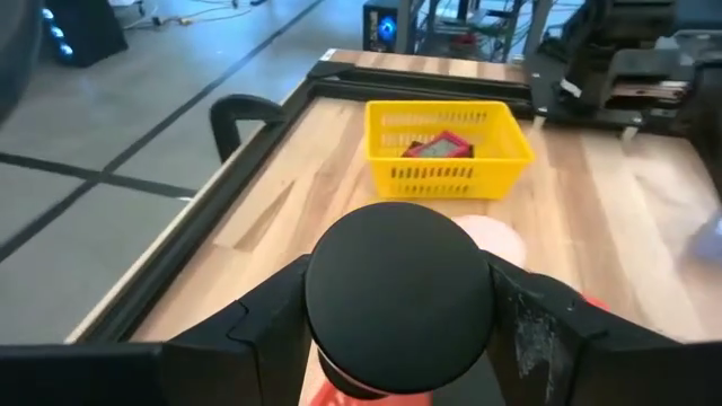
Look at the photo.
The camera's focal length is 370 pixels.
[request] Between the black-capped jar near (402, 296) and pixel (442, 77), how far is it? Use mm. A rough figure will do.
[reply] 523
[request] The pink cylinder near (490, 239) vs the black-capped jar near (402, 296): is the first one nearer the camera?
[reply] Nope
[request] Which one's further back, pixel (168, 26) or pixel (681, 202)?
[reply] pixel (168, 26)
